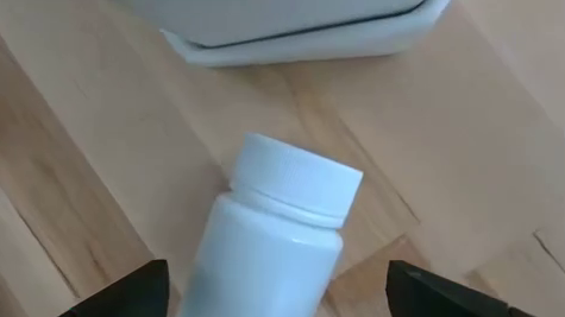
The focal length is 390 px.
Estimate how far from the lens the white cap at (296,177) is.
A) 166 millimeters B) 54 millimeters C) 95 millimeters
C
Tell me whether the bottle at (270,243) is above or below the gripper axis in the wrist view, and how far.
Up: 13 millimeters.
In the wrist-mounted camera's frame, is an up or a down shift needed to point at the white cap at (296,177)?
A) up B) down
A
